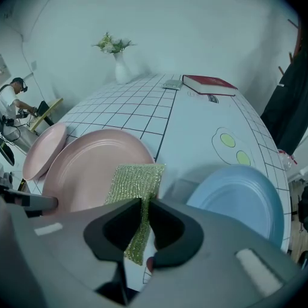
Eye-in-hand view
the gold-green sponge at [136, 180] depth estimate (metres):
0.115
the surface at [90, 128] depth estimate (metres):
0.248
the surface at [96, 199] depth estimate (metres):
0.134
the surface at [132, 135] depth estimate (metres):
0.172
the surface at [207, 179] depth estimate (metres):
0.120
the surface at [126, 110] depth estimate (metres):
0.286
